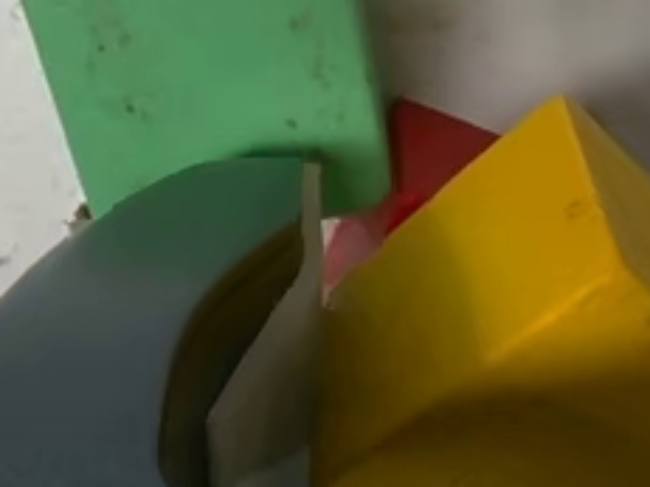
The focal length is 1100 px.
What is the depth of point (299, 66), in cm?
14.0
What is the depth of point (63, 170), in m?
0.190
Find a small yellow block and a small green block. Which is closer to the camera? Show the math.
Small yellow block: at (575, 370), depth: about 10.3 cm
Small green block: at (201, 26), depth: about 13.9 cm
Compare the depths: 10.3 < 13.9
Closer: small yellow block
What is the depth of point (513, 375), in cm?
10.4
